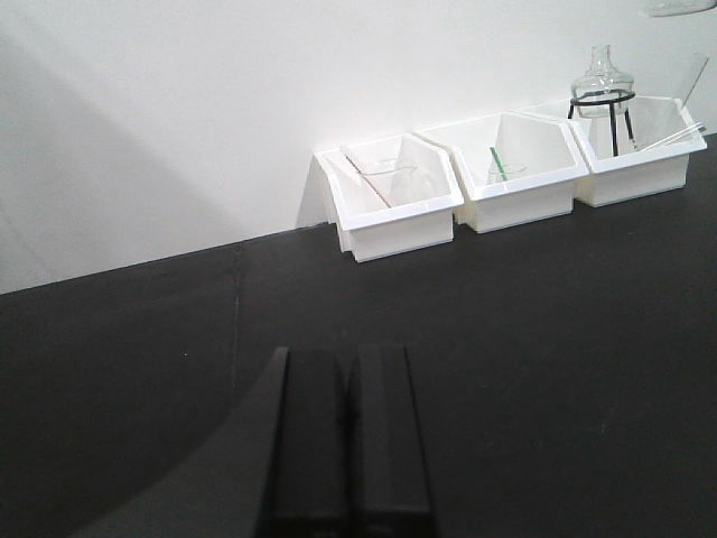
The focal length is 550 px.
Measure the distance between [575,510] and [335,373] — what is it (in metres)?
0.28

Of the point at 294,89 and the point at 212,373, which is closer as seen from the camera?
the point at 212,373

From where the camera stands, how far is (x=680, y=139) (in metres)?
0.72

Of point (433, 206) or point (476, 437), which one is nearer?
point (476, 437)

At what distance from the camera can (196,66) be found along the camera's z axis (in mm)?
798

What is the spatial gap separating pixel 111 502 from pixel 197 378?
145 millimetres

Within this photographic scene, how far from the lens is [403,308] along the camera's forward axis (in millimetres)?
571

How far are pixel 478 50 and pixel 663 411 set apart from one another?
2.106 ft

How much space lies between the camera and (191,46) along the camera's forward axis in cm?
78.8

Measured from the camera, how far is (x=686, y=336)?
44.4 cm

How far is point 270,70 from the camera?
816 millimetres

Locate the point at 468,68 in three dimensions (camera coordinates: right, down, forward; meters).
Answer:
(0.191, -0.274, 0.870)

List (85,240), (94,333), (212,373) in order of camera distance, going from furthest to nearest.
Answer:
(85,240) → (94,333) → (212,373)

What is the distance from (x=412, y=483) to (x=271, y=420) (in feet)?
0.08

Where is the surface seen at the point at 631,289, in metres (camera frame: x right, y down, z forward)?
(0.268, 0.043, 0.526)

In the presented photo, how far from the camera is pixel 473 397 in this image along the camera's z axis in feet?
1.38

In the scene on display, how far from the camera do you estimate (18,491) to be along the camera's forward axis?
16.32 inches

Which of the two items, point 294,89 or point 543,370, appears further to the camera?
point 294,89

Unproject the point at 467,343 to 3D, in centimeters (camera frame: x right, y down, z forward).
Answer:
(10.7, 8.8, 49.0)

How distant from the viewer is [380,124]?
2.861ft

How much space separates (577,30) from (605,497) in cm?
77.7

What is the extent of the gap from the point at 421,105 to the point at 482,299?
0.42 meters

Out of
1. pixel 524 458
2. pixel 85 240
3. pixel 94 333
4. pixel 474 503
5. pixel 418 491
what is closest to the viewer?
pixel 418 491
